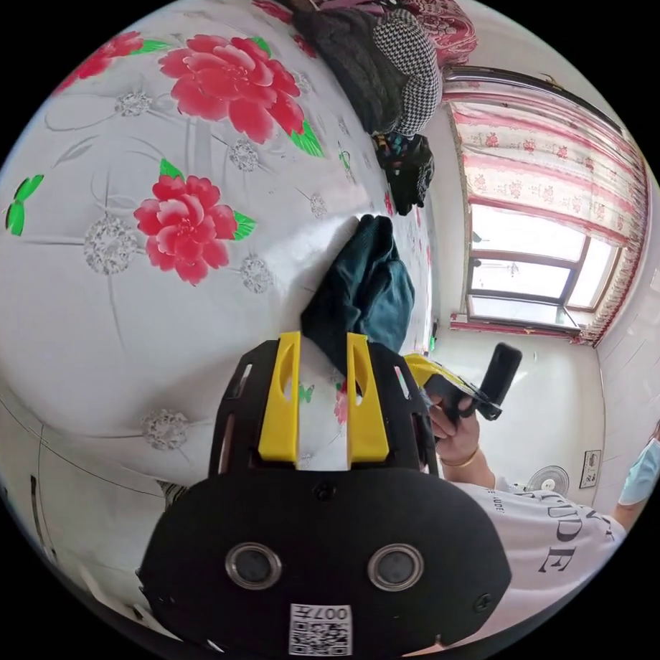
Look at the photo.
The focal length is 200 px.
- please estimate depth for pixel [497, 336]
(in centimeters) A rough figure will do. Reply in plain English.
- The estimated depth of pixel [497, 336] from the camera is 190 centimeters.
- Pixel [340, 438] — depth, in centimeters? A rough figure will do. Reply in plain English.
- In camera coordinates, pixel [340, 438] has a depth of 30 centimeters.
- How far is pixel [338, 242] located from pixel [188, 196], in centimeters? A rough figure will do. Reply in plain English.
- Between pixel [338, 242] and pixel [188, 196], the distance is 20 centimeters.
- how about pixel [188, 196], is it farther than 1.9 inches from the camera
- Yes.
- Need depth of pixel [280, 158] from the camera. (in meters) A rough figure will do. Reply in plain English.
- Pixel [280, 158] has a depth from the camera of 0.15 meters.
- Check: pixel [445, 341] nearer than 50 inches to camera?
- No.
